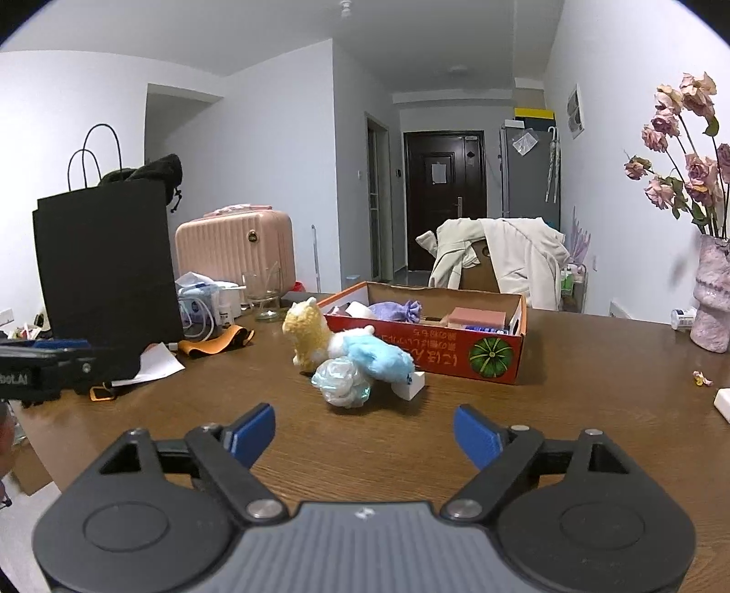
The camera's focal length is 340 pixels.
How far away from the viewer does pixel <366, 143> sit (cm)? 336.0 cm.
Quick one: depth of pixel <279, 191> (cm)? 302.0 cm.
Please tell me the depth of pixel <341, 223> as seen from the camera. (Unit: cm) 304.5 cm.
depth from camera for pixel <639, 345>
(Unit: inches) 19.7 in.
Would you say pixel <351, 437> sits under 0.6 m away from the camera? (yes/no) Yes.
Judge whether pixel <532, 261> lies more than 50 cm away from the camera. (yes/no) Yes.
